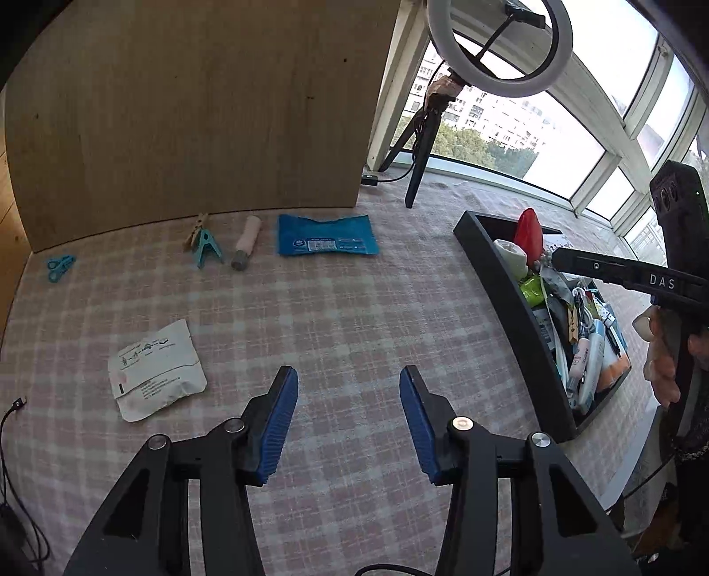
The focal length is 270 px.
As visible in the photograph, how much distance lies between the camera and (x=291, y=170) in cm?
30.6

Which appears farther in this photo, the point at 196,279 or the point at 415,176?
the point at 415,176

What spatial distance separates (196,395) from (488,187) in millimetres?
694

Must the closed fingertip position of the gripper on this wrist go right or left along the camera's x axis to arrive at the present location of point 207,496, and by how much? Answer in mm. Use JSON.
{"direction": "left", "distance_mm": 34}

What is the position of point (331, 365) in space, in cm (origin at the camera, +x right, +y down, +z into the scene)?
(-1.8, 6.0, 24.6)

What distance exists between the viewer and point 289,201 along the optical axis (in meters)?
0.34

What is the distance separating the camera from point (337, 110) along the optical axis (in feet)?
0.87

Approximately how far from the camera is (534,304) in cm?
31.9

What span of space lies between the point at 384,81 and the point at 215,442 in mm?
466

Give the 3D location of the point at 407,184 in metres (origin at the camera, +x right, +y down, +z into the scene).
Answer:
(0.102, -0.211, 0.455)

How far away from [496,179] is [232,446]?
742 mm

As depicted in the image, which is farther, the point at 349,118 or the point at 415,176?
the point at 415,176

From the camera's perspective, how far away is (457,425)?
0.241 feet

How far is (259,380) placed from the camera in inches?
8.71

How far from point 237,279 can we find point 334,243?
4.89 inches

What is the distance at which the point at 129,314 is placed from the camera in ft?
0.70

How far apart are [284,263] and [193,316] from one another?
0.374 feet

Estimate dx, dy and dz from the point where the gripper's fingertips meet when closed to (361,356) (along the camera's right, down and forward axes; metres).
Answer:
(0.011, 0.019, 0.127)

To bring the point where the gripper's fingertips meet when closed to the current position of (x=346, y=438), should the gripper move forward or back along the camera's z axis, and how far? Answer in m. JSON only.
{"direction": "forward", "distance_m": 0.081}

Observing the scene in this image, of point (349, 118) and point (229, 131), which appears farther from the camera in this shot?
point (349, 118)

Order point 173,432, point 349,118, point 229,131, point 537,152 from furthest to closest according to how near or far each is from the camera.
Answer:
point 537,152
point 349,118
point 229,131
point 173,432

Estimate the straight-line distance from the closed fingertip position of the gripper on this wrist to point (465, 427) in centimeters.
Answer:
6.9

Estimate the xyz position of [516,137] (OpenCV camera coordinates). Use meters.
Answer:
(0.417, -0.412, 0.501)

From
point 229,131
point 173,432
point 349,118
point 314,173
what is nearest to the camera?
point 173,432

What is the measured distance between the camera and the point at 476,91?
0.39 metres

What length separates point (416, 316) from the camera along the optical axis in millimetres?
299

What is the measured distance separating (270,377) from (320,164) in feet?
0.84
